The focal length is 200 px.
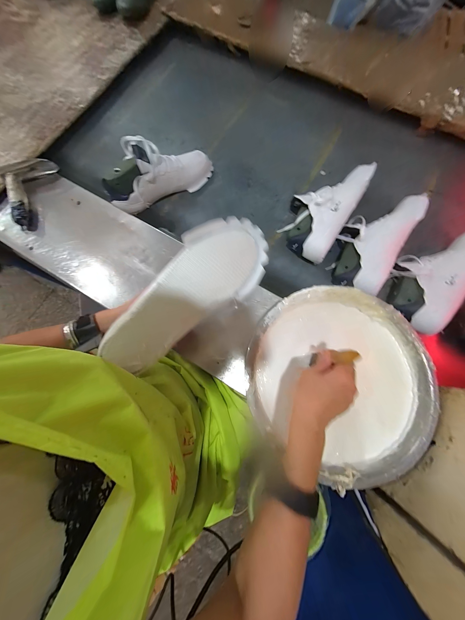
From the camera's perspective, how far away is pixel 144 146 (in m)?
0.497

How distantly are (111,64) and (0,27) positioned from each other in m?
0.460

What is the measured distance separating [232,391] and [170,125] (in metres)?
0.824

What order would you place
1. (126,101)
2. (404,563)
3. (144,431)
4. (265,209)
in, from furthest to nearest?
(126,101), (265,209), (404,563), (144,431)

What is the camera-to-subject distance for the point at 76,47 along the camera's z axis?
695 mm

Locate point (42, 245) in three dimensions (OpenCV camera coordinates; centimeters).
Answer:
(-49.9, -17.1, 52.7)

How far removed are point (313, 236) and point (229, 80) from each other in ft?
2.178

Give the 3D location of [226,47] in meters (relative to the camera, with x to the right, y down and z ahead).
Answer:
(-0.021, -0.903, 0.688)

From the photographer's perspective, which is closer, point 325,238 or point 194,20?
point 325,238

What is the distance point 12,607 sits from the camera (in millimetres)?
99

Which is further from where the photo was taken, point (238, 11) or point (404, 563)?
point (238, 11)

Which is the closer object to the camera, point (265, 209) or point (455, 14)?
point (265, 209)

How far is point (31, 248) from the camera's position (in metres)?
0.524

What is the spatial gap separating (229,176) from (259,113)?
0.853 feet

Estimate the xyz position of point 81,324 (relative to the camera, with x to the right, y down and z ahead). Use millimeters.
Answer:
(-265, 25, 351)

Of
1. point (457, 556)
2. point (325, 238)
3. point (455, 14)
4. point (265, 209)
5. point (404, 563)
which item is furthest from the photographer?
point (455, 14)

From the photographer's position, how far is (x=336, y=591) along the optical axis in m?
0.600

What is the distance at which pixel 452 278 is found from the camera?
1.455ft

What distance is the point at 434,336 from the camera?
51.5 cm

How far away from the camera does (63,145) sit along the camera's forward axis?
1.986 ft

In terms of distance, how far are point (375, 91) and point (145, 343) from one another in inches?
38.06

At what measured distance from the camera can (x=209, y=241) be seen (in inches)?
11.60

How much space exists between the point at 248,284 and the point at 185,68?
90.3 cm
